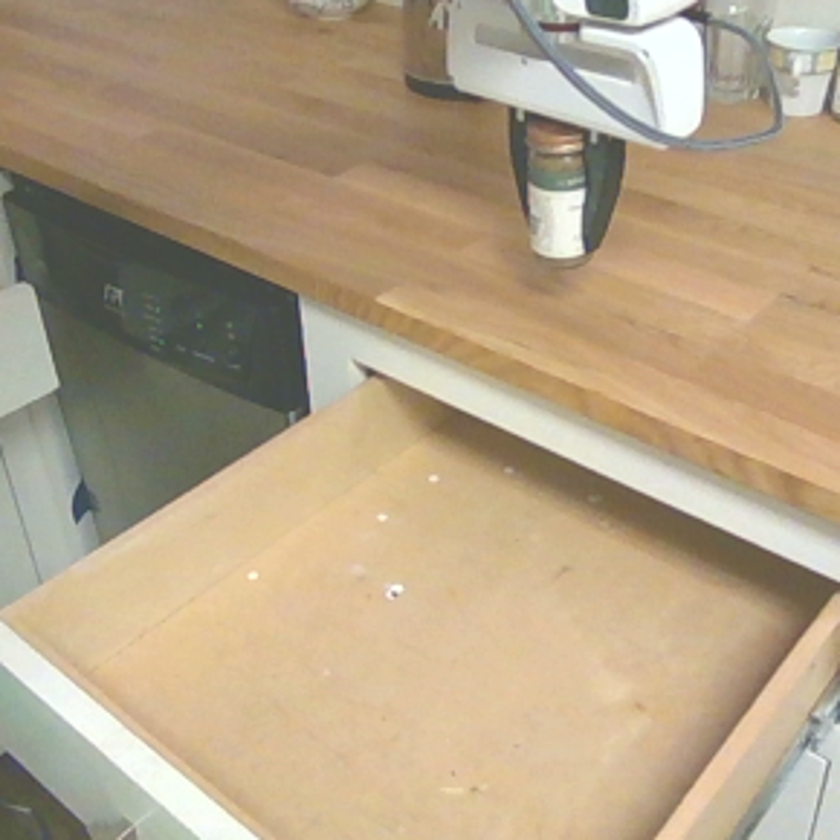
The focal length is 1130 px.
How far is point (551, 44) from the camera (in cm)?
73.9
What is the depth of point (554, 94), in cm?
75.1
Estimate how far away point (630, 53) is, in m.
0.70
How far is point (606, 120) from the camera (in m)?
0.73
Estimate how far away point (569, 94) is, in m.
0.74
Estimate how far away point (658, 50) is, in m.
0.67
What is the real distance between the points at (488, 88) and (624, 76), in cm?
12.2
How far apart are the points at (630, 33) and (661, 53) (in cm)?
2.3
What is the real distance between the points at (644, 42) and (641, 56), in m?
0.01
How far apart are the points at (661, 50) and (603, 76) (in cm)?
5.4
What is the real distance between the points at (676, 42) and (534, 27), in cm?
9.5
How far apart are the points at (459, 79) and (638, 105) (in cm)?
16.0
